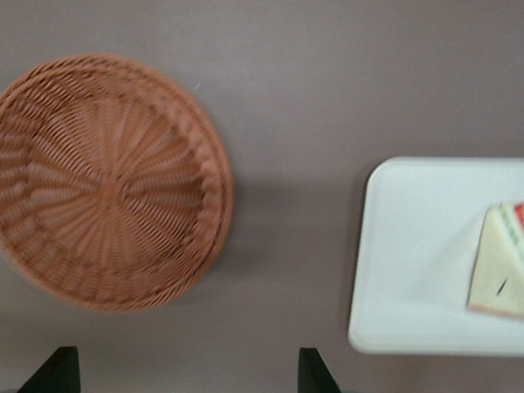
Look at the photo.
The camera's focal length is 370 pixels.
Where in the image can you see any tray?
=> 409,266
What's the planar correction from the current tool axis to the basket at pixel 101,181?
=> 5.1 inches to the left, then 2.6 inches up
